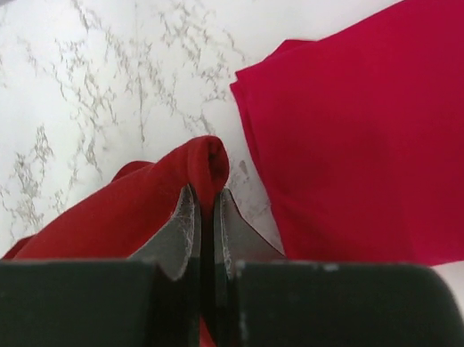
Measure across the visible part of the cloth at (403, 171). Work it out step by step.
Physical size ≈ 20.6 cm
Endpoints: (357, 23), (432, 265)
Apparent size = √((432 − 357)² + (265 − 23)²) = 253 px
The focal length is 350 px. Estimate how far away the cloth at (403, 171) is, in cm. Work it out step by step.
Distance from the camera = focal length × physical size ÷ apparent size = 350 × 20.6 ÷ 253 = 28.5 cm
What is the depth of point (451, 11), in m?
0.283
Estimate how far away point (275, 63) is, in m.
0.324
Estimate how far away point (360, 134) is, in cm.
28.6
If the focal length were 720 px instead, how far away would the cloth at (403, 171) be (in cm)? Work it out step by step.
Distance from the camera = focal length × physical size ÷ apparent size = 720 × 20.6 ÷ 253 = 58.6 cm
